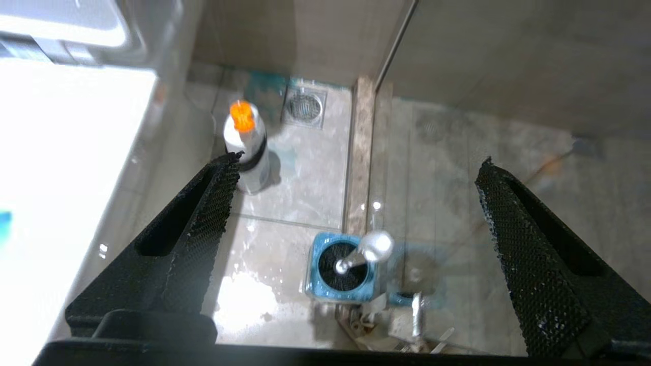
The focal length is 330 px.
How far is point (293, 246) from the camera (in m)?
0.681
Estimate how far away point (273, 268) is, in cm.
66.3
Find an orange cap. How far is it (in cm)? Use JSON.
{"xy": [240, 107], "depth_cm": 48.2}
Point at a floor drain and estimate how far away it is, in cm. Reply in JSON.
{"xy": [306, 99], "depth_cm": 80.3}
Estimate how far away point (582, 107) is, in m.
0.749
